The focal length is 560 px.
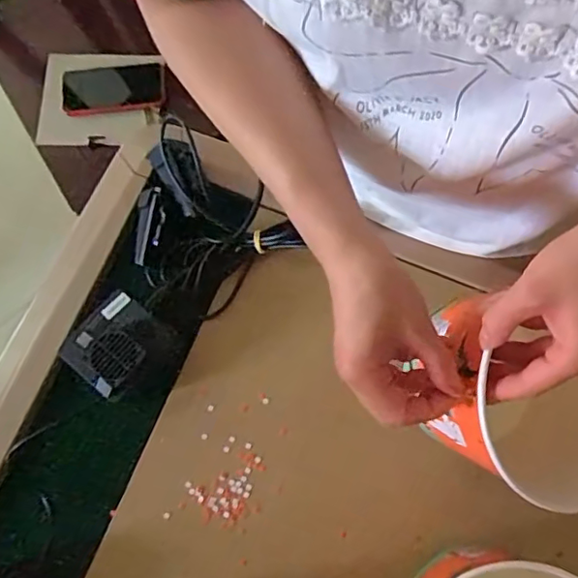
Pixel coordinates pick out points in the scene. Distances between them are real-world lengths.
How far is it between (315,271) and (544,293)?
0.898 ft

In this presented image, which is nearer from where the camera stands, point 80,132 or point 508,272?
point 508,272

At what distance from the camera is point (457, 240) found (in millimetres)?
485

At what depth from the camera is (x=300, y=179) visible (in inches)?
13.52

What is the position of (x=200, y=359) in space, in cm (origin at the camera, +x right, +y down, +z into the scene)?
(-7.9, 6.7, 53.6)

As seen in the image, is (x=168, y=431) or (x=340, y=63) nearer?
(x=340, y=63)

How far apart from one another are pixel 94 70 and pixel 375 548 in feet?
2.799

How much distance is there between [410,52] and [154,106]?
76.8cm

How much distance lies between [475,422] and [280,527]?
23.6cm

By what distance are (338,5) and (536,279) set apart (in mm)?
170

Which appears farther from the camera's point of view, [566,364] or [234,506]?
[234,506]

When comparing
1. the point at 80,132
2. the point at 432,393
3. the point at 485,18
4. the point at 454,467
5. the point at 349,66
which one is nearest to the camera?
the point at 485,18

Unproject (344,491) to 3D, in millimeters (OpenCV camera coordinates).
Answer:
(51, 185, 500)

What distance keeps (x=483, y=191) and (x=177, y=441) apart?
0.339 meters

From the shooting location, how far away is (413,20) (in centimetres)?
25.9

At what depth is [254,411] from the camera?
1.701 feet

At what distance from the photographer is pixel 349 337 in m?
0.333

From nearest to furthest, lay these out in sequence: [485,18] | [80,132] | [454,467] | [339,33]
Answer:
[485,18] < [339,33] < [454,467] < [80,132]

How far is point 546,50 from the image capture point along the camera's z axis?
0.808 ft

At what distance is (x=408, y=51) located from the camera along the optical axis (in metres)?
0.275

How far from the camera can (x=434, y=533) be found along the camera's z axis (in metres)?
0.479

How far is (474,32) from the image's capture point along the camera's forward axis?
9.96 inches

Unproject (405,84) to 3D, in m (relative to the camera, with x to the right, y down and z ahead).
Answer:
(0.065, -0.112, 0.309)
